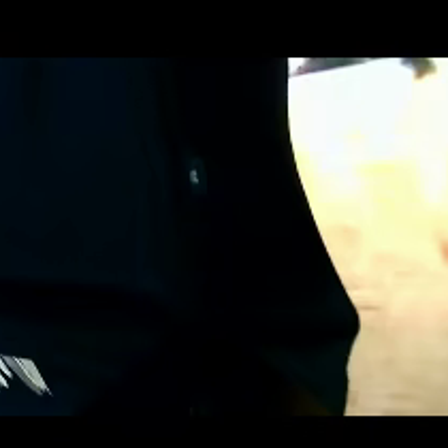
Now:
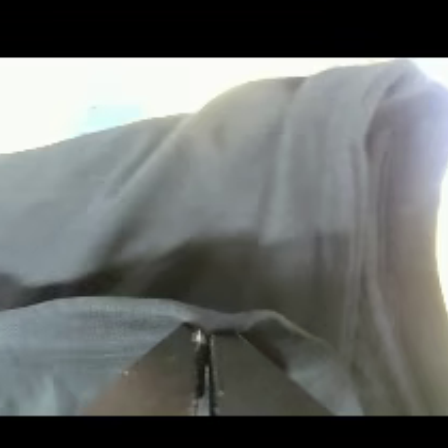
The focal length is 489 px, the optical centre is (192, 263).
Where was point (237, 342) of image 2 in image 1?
on the gripper
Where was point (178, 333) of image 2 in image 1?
on the gripper
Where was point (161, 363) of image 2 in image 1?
on the gripper
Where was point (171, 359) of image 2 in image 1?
on the gripper
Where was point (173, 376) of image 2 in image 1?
on the gripper
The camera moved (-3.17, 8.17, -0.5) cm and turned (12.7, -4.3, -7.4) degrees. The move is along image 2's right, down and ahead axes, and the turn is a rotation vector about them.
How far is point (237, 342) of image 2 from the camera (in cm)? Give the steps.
Match in image 1: it moves with the camera, so can't triangulate
Depth ≈ 14.1 cm
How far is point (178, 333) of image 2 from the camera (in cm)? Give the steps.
Match in image 1: it moves with the camera, so can't triangulate
Depth ≈ 14.7 cm
